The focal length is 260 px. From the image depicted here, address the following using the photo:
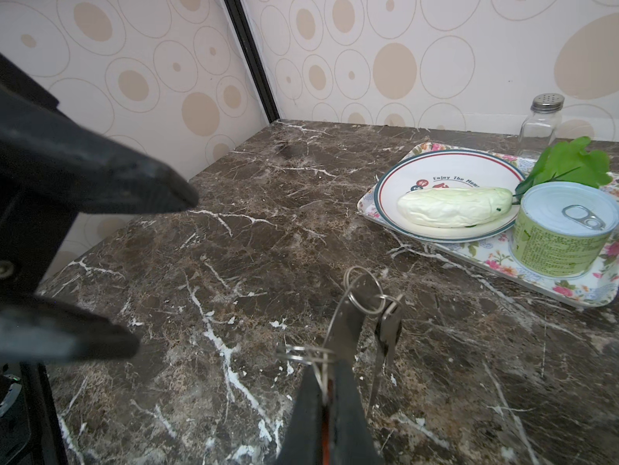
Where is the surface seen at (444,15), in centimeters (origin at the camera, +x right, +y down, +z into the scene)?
(24.3, -36.1, 44.5)

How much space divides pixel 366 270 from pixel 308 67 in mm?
590

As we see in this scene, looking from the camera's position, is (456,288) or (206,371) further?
(206,371)

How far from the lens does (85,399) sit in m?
0.329

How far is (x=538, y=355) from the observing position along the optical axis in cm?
21.6

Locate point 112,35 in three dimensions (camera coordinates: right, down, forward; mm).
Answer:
(-407, -382, 568)

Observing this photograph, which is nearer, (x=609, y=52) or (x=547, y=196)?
(x=547, y=196)

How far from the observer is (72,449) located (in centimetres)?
29.2

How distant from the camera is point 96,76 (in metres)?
0.568

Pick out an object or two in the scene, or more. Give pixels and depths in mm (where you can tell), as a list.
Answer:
- thin wire key ring (363, 290)
- floral tray (617, 246): 244 mm

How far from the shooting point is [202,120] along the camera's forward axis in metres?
0.740

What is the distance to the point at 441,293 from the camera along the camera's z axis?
0.282 metres

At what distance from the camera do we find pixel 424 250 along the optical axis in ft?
1.073

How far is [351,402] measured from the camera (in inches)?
2.90

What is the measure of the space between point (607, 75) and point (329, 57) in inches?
20.58

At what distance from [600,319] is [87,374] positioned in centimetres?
57.3

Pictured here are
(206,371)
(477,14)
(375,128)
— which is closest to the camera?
(206,371)

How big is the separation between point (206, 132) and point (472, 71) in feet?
2.172
